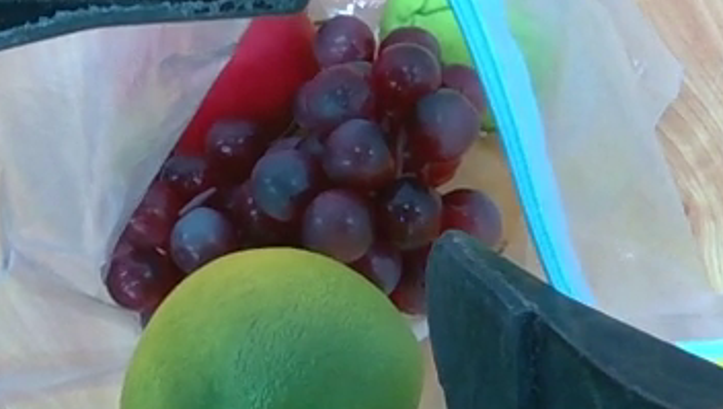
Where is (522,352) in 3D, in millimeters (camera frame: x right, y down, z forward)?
(17, 16, 102)

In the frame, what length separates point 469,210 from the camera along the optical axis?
0.286 metres

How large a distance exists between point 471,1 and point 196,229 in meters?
0.178

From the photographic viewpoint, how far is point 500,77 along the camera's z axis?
112mm

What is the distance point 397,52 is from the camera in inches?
10.84

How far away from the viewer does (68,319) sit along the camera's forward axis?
0.347 meters

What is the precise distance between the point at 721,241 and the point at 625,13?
96mm

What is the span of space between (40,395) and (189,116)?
0.447ft

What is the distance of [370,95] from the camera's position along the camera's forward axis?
0.275m

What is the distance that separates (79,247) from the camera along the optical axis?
0.338 m

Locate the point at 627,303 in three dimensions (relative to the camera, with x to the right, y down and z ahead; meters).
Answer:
(0.094, 0.035, 0.340)

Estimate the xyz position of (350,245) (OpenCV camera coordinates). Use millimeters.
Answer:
(-4, 11, 253)

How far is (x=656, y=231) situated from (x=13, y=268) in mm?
252

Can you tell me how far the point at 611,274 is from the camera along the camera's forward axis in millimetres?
340

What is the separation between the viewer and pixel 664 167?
357 millimetres

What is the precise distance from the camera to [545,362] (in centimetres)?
9.6
